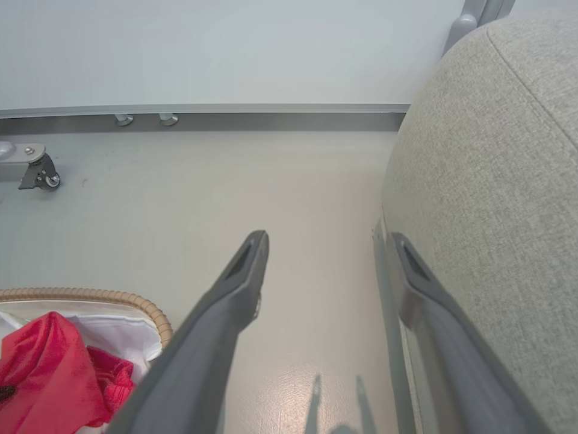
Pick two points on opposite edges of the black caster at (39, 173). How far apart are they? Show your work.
Physical size ≈ 5.5 cm
Edge pixels: (39, 187), (41, 157)
Size in the image = √((41 - 39)² + (187 - 157)²) = 30 px
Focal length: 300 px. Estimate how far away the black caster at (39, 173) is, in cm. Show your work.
Depth = focal length × physical size / size in the image = 300 × 5.5 / 30 = 55.0 cm
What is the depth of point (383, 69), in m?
0.52
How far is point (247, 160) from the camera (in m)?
0.59
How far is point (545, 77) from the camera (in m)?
0.17
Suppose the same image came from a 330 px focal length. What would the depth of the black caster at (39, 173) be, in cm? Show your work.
Depth = focal length × physical size / size in the image = 330 × 5.5 / 30 = 60.5 cm
